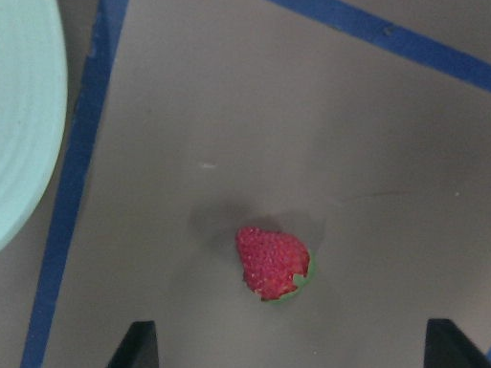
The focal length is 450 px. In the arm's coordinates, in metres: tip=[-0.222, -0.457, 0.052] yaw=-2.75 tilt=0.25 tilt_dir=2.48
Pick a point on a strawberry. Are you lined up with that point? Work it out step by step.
Strawberry: pixel (276, 260)
Spot straight below the gripper: (274, 278)
Offset right in the image ≈ 0.001 m
Offset up in the image ≈ 0.007 m
Image right, in the arm's axes = (cos(yaw), sin(yaw)) = (cos(-2.75), sin(-2.75)) = (-0.924, -0.382)
Image up, in the arm's axes = (-sin(yaw), cos(yaw)) = (0.382, -0.924)
Move = offset right * image right + offset up * image up = 0.001 * (-0.924, -0.382) + 0.007 * (0.382, -0.924) = (0.002, -0.007) m
Target = tip + move = (-0.222, -0.457) + (0.002, -0.007) = (-0.220, -0.464) m
Distance to move = sqrt(0.002^2 + (-0.007)^2) = 0.007 m
Lined up (within 0.02 m)? 0.007 < 0.02, so yes
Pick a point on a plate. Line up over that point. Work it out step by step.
Plate: pixel (4, 42)
Spot straight below the gripper: (274, 278)
Offset right in the image ≈ -0.092 m
Offset up in the image ≈ 0.097 m
Image right, in the arm's axes = (cos(yaw), sin(yaw)) = (cos(-2.75), sin(-2.75)) = (-0.924, -0.382)
Image up, in the arm's axes = (-sin(yaw), cos(yaw)) = (0.382, -0.924)
Move = offset right * image right + offset up * image up = -0.092 * (-0.924, -0.382) + 0.097 * (0.382, -0.924) = (0.122, -0.054) m
Target = tip + move = (-0.222, -0.457) + (0.122, -0.054) = (-0.100, -0.511) m
Distance to move = sqrt(0.122^2 + (-0.054)^2) = 0.133 m
Already lined up (within 0.02 m)? 0.133 >= 0.02, so no
